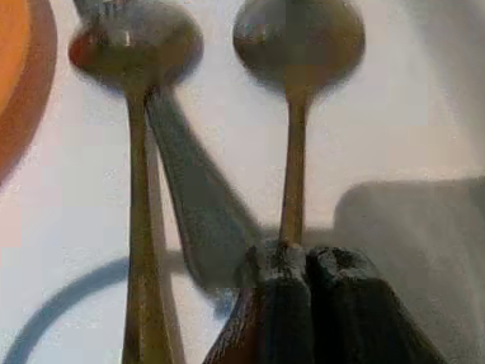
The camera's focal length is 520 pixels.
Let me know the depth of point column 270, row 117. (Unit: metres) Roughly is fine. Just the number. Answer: 0.14
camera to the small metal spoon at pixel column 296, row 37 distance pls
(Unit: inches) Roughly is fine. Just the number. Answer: 6
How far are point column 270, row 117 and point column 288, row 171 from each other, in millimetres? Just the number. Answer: 20
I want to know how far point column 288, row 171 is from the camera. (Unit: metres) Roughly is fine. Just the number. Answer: 0.13
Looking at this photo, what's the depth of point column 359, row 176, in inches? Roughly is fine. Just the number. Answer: 5
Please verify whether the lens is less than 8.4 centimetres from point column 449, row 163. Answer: No.
